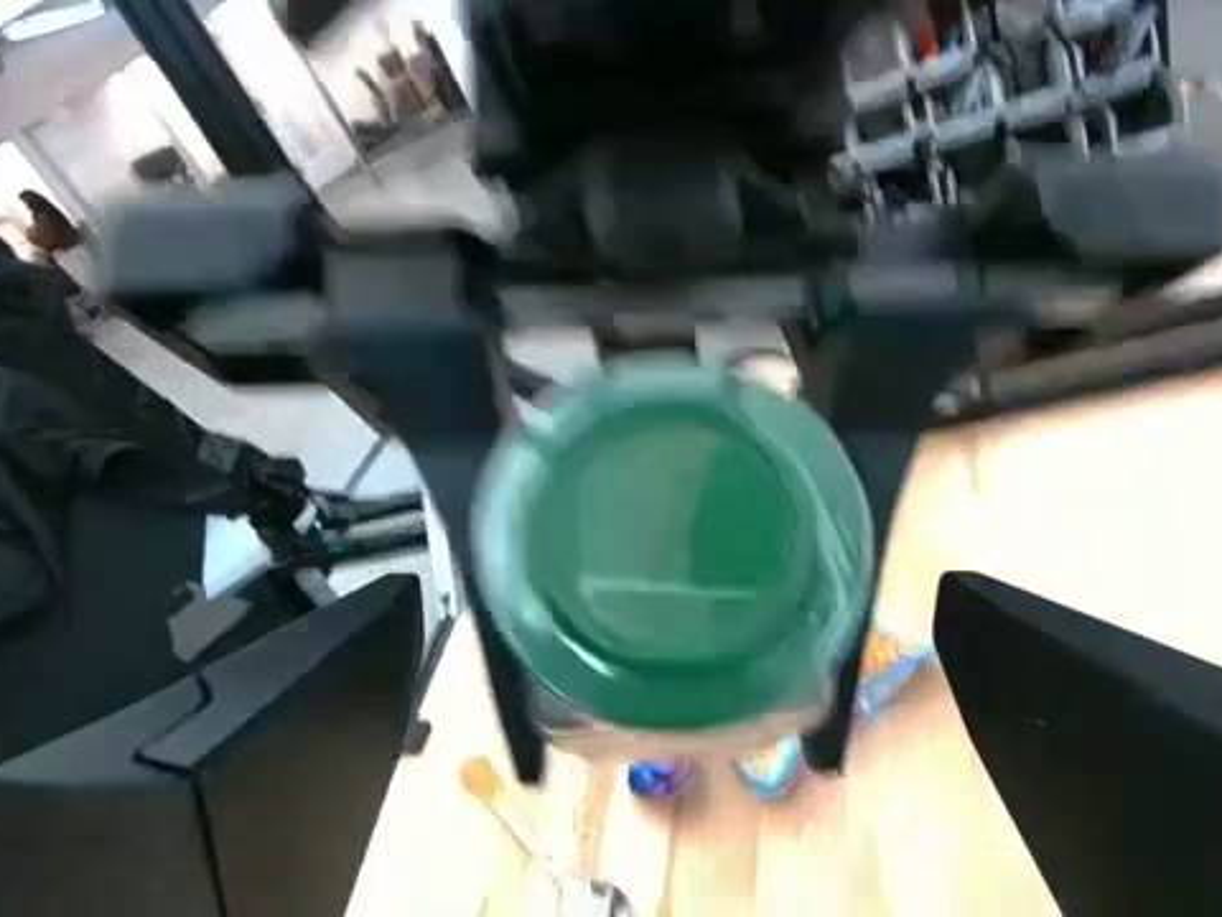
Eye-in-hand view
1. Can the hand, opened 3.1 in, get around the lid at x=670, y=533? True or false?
True.
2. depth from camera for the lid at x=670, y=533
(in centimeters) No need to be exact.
10 cm.
